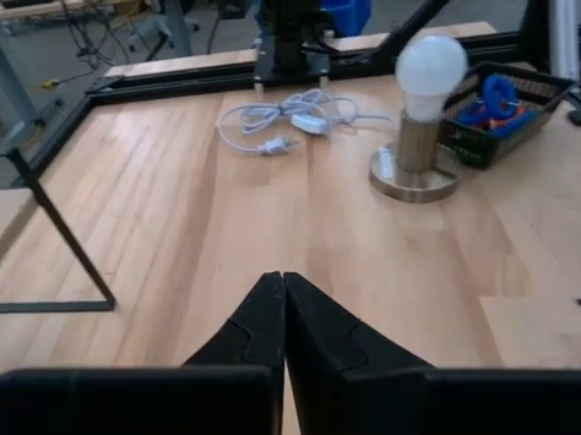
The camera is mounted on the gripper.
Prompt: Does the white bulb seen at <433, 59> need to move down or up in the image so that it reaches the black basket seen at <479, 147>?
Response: Down

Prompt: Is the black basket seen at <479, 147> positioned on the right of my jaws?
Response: Yes

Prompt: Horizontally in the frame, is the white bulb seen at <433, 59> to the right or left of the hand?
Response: Right

